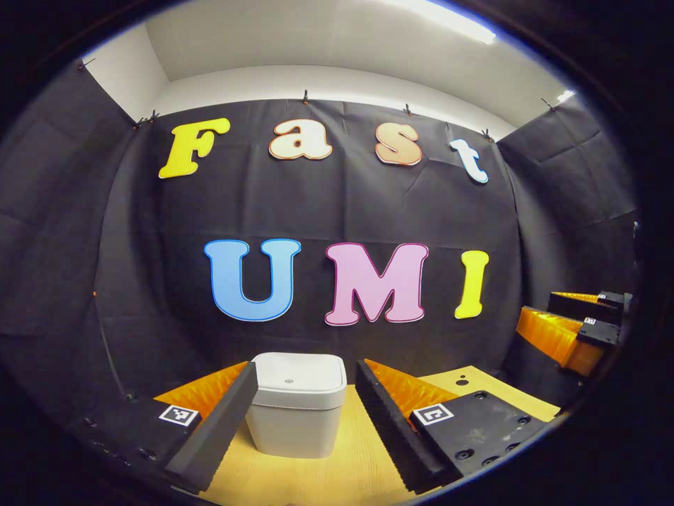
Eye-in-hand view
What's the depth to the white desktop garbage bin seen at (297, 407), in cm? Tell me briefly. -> Approximately 29.4 centimetres.
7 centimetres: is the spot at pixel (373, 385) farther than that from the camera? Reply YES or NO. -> YES
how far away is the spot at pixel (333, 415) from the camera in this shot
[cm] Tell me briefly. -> About 30.7 centimetres from the camera.
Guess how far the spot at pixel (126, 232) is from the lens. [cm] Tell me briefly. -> About 57.2 centimetres.
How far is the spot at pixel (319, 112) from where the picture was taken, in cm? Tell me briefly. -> 76.3 centimetres.
